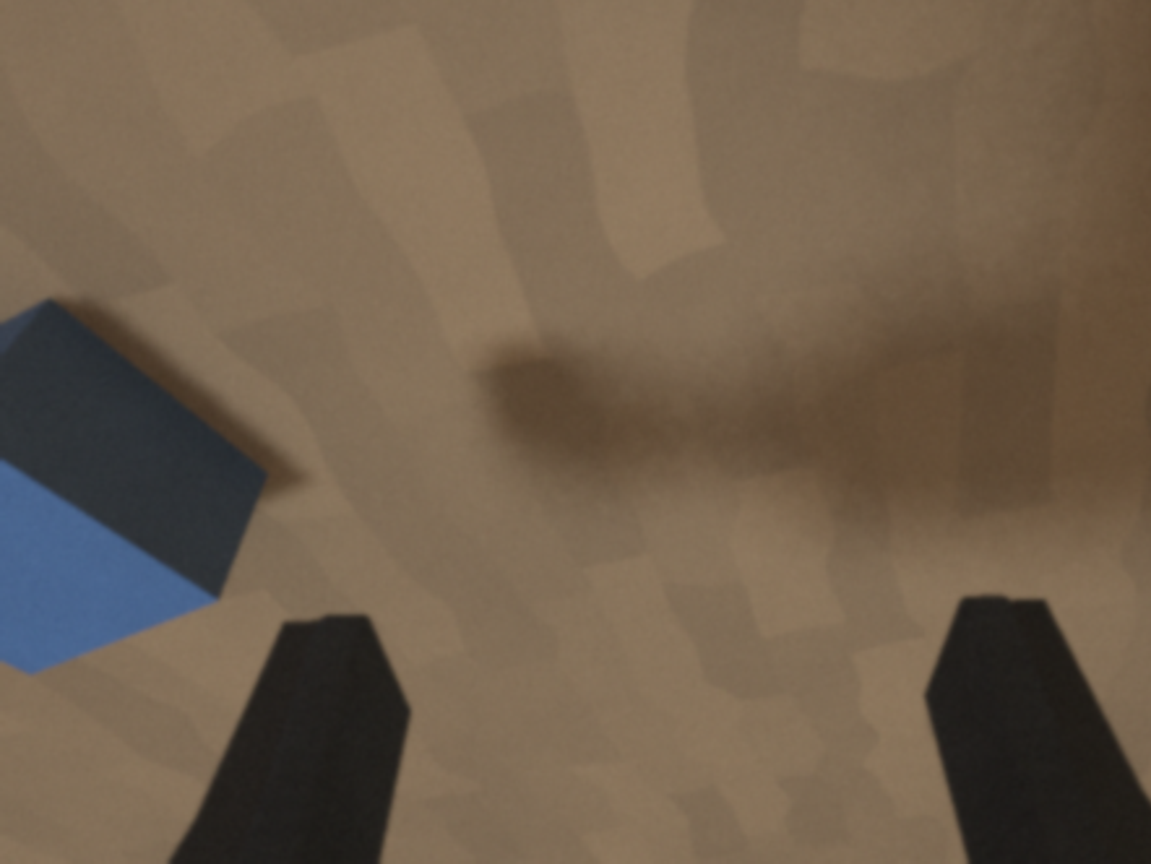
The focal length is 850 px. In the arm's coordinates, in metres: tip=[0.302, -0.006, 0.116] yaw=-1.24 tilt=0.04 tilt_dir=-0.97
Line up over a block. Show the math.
Block: pixel (105, 495)
Spot straight below the gripper: (646, 370)
Error right in the picture ~ -0.085 m
Error up in the picture ~ 0.002 m
Picture right, in the arm's axes = (cos(yaw), sin(yaw)) = (cos(-1.24), sin(-1.24)) = (0.325, -0.946)
Picture up, in the arm's axes = (-sin(yaw), cos(yaw)) = (0.946, 0.325)
Move = error right * picture right + error up * picture up = -0.085 * (0.325, -0.946) + 0.002 * (0.946, 0.325) = (-0.026, 0.081) m
Target = tip + move = (0.302, -0.006) + (-0.026, 0.081) = (0.276, 0.075) m
Distance to move = sqrt((-0.026)**2 + 0.081**2) = 0.085 m
Lined up to begin with (within 0.02 m)? 0.085 >= 0.02, so no
